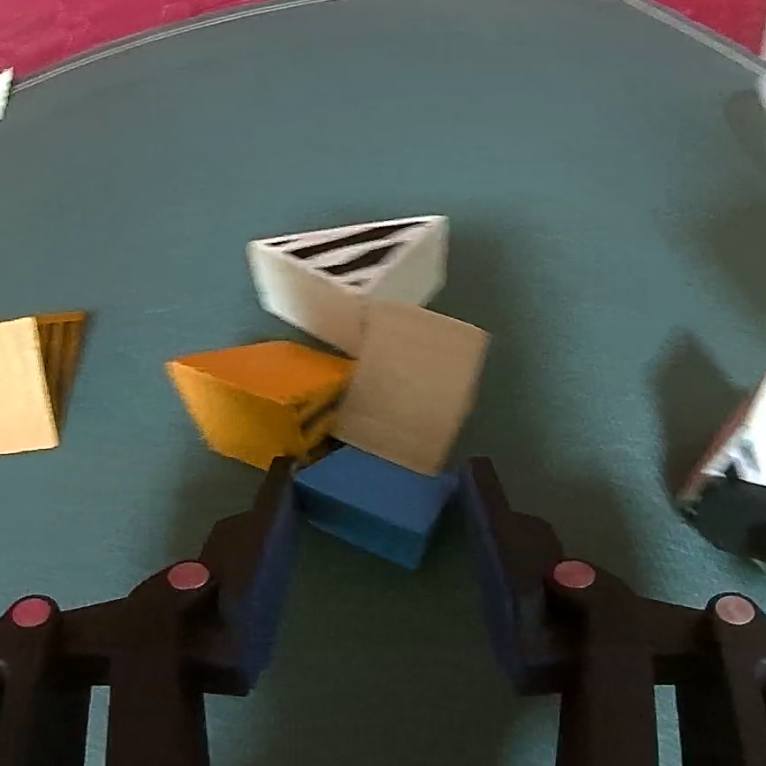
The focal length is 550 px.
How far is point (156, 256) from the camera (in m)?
0.199
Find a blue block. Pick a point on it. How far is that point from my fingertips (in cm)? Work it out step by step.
Where the fingertips would meet: pixel (385, 471), depth: about 13.1 cm
Blue block: pixel (365, 500), depth: about 10.8 cm
Forward = object depth - fingertip depth = 10.8 - 13.1 = -2.3 cm
Right of the fingertips: about -0.4 cm
Down from the fingertips: about 0.0 cm
Distance = sqrt(forward^2 + right^2 + down^2) = sqrt((-2.3)^2 + (-0.4)^2 + 0.0^2) = 2.3 cm
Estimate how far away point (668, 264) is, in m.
0.185
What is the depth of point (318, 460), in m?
0.130
